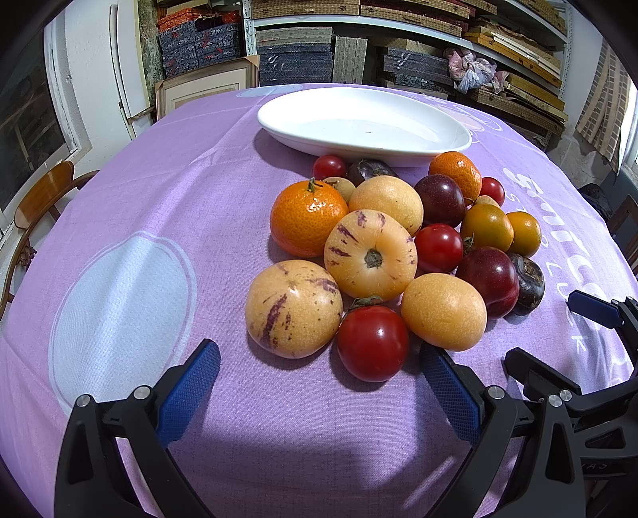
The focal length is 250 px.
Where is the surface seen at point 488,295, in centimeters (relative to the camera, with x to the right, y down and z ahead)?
(8.3, 1.2, 10.0)

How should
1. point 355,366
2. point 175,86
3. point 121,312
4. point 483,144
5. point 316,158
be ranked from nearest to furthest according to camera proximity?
point 355,366
point 121,312
point 316,158
point 483,144
point 175,86

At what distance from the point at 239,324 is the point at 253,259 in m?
0.045

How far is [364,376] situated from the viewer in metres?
0.093

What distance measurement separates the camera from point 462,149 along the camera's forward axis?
0.601ft

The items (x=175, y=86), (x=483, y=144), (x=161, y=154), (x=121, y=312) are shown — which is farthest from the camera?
(x=175, y=86)

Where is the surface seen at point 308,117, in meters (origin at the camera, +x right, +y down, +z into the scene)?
(-0.016, -0.210, 0.288)

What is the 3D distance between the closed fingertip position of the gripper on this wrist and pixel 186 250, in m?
0.110

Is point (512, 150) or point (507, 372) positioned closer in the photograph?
point (507, 372)

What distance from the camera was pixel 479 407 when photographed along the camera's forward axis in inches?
2.30

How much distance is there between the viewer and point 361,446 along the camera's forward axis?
0.087m

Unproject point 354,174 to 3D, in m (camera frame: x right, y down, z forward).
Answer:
(0.025, -0.071, 0.170)

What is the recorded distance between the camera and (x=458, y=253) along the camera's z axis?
0.403ft

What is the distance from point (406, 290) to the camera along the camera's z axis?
10.5 cm

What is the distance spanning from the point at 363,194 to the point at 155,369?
15.1cm

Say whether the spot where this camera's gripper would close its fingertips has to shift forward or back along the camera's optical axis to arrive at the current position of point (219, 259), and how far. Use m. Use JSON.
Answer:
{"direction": "forward", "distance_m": 0.019}

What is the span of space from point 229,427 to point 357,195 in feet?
0.447

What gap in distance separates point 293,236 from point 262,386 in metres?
0.075

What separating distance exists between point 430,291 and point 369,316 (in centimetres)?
2.7

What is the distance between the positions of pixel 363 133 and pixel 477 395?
28.1cm

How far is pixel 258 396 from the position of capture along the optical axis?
0.332 ft

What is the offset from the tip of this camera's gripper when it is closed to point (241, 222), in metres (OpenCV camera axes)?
(-0.057, -0.070, 0.040)

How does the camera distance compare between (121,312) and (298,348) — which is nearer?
(298,348)

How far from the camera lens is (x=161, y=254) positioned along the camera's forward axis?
0.502 ft

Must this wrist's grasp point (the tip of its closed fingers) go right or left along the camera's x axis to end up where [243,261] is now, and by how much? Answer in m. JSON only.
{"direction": "left", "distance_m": 0.048}

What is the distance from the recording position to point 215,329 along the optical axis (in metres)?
0.121
